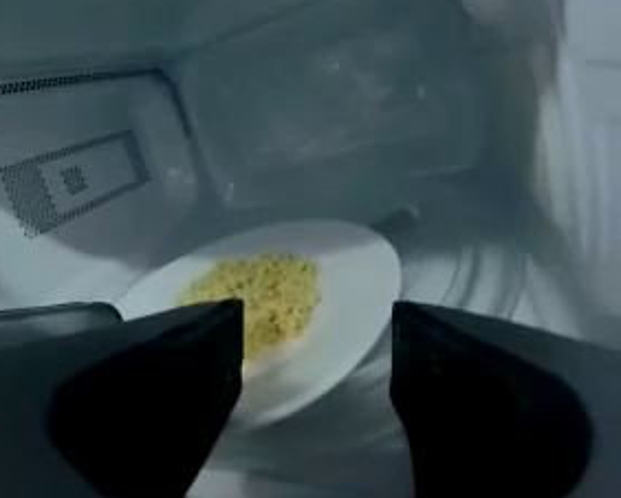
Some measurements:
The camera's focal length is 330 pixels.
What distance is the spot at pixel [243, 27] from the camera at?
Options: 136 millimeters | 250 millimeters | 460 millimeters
250 millimeters
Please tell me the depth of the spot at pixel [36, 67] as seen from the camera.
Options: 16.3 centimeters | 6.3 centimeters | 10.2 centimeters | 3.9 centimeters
16.3 centimeters
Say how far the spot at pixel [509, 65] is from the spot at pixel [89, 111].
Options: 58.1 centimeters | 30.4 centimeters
30.4 centimeters
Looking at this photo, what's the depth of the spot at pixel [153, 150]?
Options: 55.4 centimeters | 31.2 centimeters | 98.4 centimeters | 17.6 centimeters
31.2 centimeters
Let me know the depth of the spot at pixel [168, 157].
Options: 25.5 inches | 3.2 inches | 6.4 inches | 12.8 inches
12.8 inches
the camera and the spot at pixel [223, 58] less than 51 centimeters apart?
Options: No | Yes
Yes
